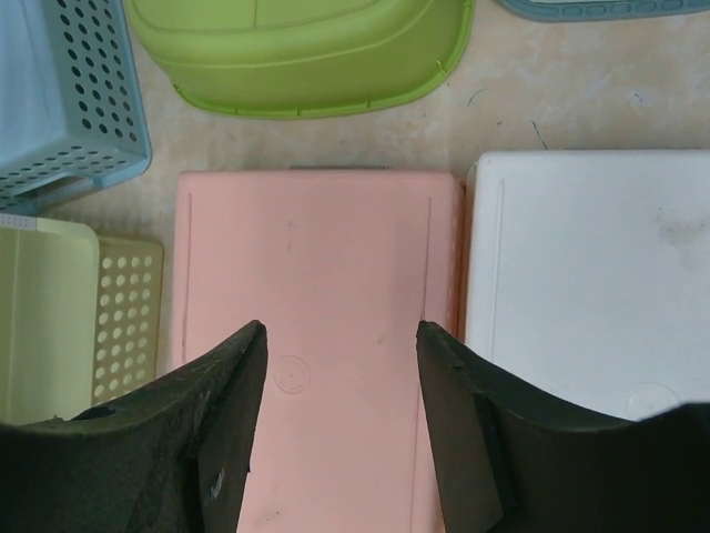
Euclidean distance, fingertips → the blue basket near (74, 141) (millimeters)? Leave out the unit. 320
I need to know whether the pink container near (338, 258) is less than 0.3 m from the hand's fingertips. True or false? True.
